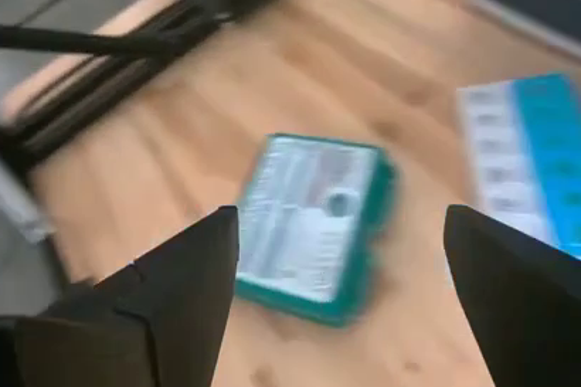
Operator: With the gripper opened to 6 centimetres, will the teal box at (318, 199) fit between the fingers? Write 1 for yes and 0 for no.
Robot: 0
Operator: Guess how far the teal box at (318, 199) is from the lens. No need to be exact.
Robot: around 37 centimetres
